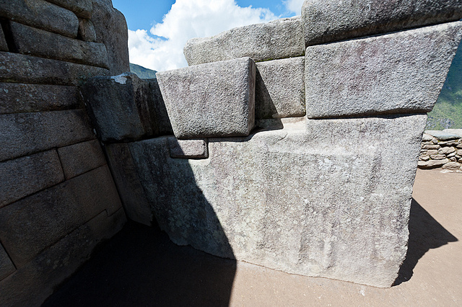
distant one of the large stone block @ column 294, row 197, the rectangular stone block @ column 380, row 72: The large stone block
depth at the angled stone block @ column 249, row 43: 5.3 ft
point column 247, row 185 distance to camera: 5.5 ft
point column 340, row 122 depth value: 4.5 ft
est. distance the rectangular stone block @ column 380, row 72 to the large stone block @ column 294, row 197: 3.2 ft
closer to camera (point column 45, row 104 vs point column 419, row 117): Point column 419, row 117
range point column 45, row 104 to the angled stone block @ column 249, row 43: 5.7 ft
